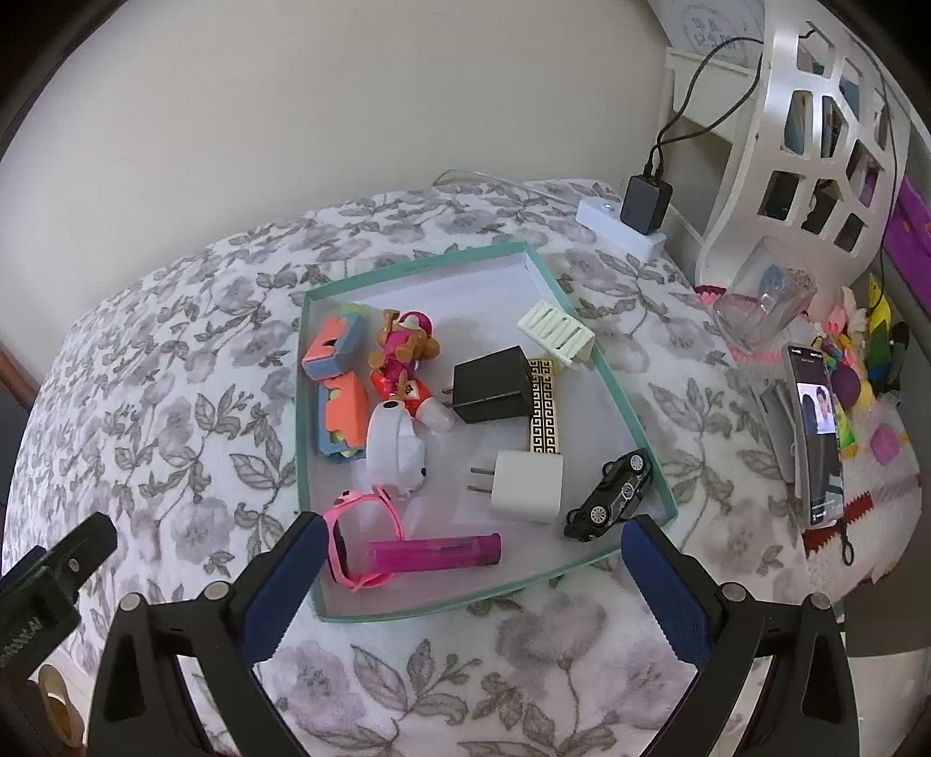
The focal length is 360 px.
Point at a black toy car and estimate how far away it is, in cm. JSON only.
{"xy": [611, 495], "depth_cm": 19.9}
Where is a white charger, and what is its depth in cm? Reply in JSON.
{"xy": [527, 481], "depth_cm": 20.8}
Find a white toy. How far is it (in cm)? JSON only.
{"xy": [396, 449], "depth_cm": 20.3}
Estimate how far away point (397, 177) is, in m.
0.47
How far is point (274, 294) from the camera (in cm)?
35.8
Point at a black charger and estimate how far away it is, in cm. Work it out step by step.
Position in the image: (495, 385)
Endpoints: (487, 354), (494, 420)
Size in the image = √((494 - 487)² + (420 - 354)²) = 66 px
Real size ≈ 4.5 cm
Distance from the camera = focal length · real size / size in the image = 360 · 4.5 / 66 = 24.5 cm
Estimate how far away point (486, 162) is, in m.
0.47
